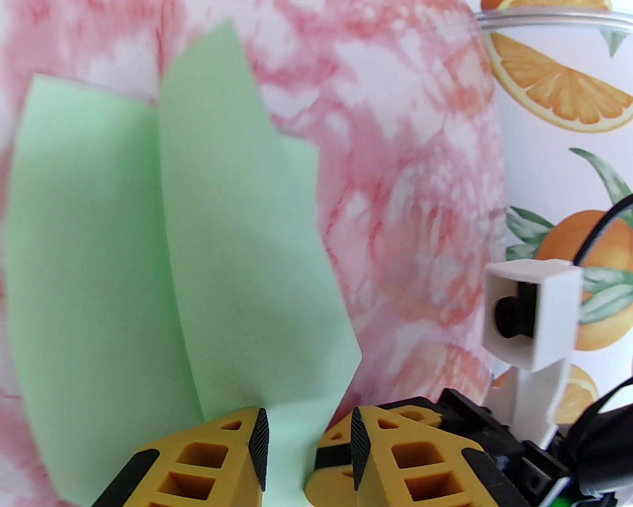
Q: What horizontal-and-vertical displacement aligns the gripper with the paper located at (267, 329)?
A: left 5 mm, then up 24 mm
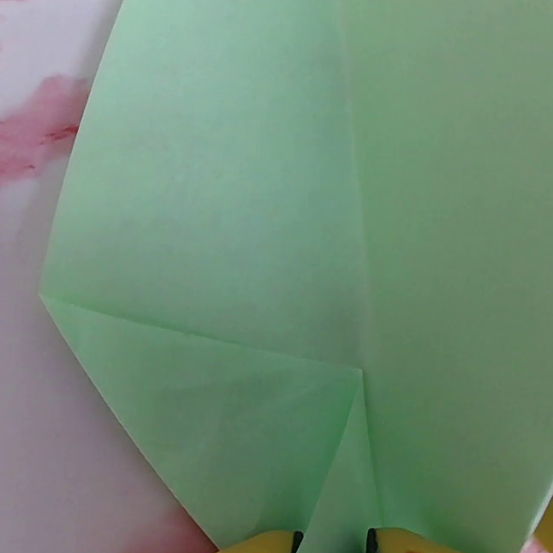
Q: What horizontal-and-vertical displacement aligns the gripper with the pale green paper sheet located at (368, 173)?
A: right 13 mm, then up 53 mm
